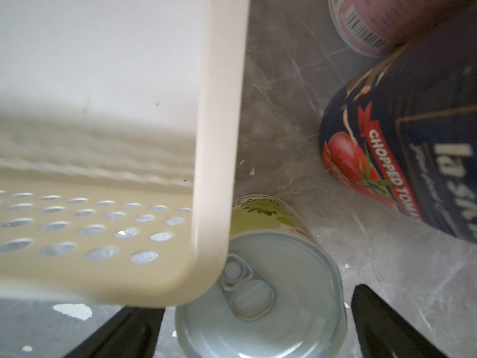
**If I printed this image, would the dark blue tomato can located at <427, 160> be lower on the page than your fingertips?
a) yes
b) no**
b

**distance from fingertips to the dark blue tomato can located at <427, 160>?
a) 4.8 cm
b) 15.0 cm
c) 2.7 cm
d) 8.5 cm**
d

